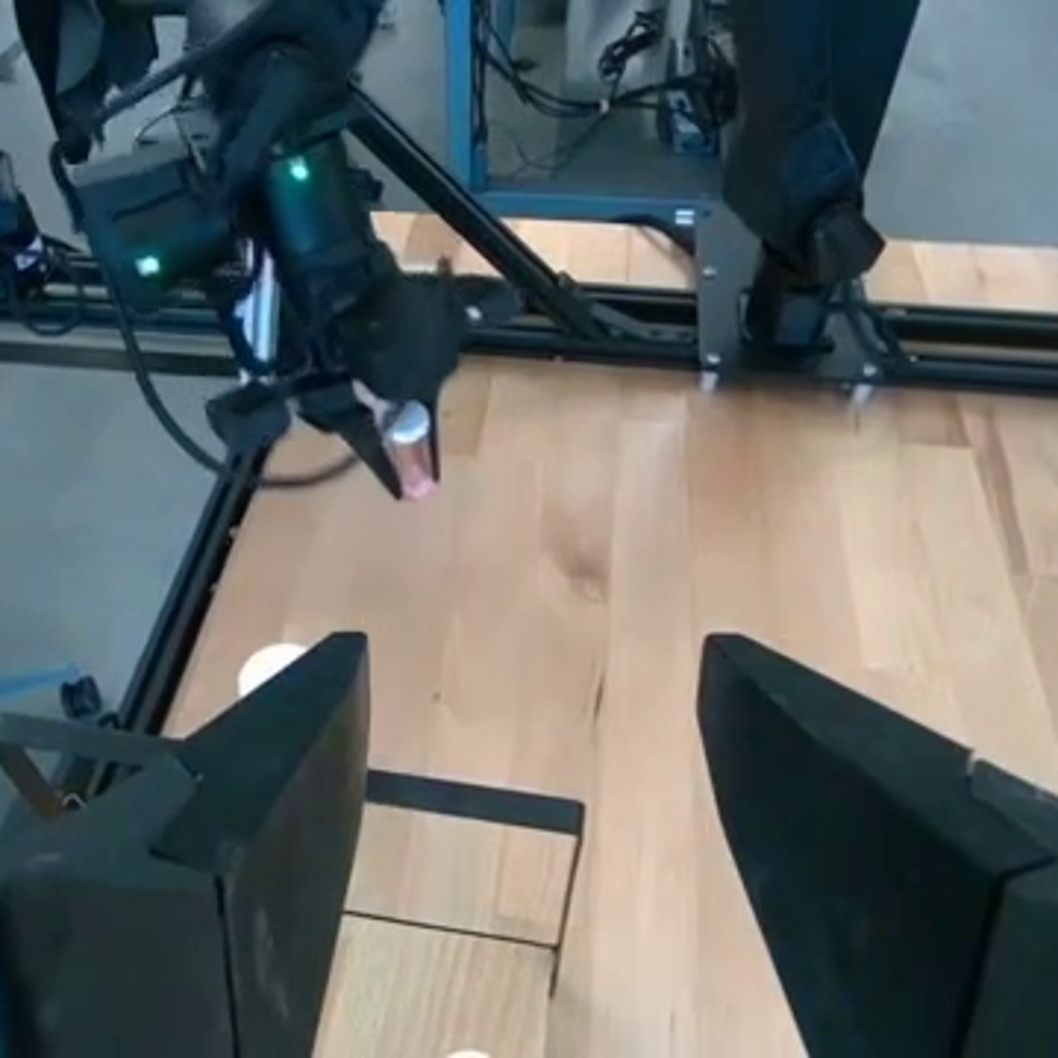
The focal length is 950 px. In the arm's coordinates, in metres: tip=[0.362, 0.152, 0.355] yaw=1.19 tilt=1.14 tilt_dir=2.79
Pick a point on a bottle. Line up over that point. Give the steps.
Bottle: pixel (415, 459)
Where the gripper would land: below the picture
Offset right in the picture ≈ -0.041 m
Offset up in the picture ≈ 0.348 m
Picture right, in the arm's axes = (cos(yaw), sin(yaw)) = (cos(1.19), sin(1.19)) = (0.372, 0.928)
Picture up, in the arm's axes = (-sin(yaw), cos(yaw)) = (-0.928, 0.372)
Move = offset right × picture right + offset up × picture up = -0.041 × (0.372, 0.928) + 0.348 × (-0.928, 0.372) = (-0.338, 0.091) m
Target = tip + move = (0.362, 0.152) + (-0.338, 0.091) = (0.024, 0.243) m
Length of the move = √((-0.338)² + 0.091²) = 0.350 m
Lined up before the move (within 0.02 m)? 0.350 ≥ 0.02, so no
